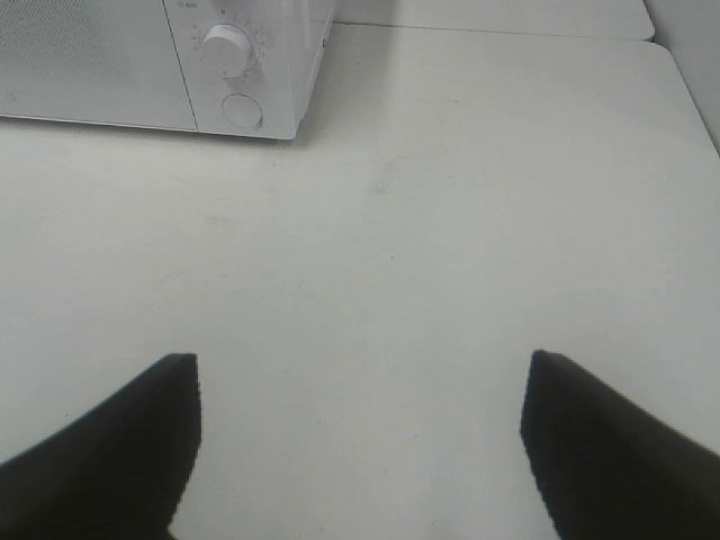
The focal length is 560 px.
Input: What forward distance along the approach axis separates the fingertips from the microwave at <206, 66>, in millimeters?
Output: 397 millimeters or so.
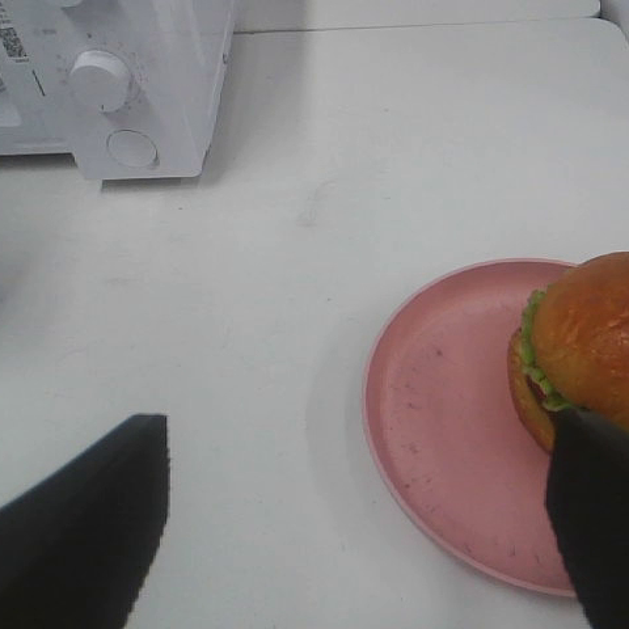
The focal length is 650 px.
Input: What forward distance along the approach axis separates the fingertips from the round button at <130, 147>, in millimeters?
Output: 400 millimeters or so.
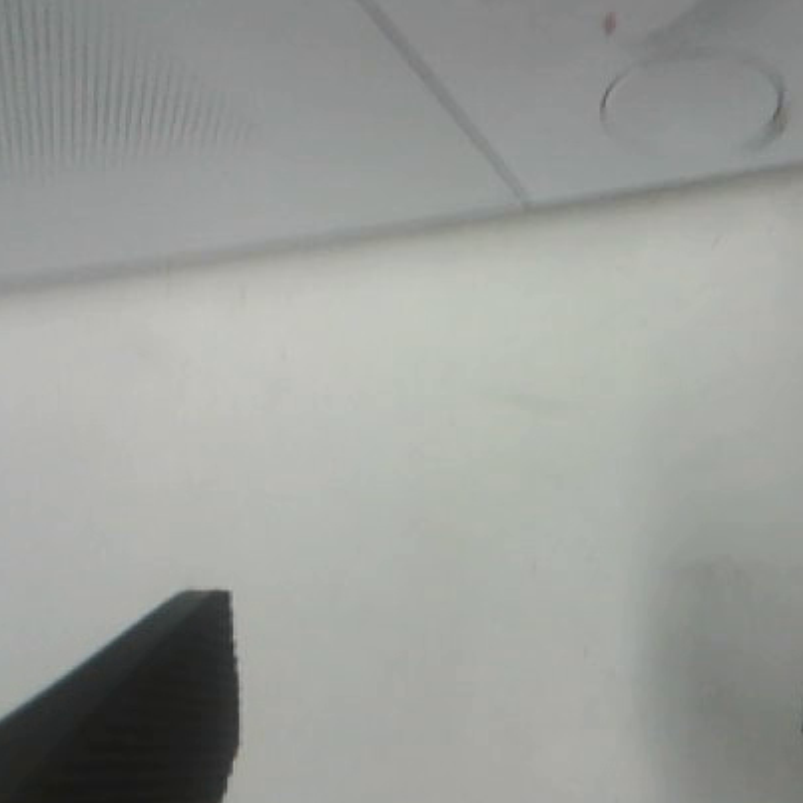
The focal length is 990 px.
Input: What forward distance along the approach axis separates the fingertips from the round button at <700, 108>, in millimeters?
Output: 113 millimeters or so.
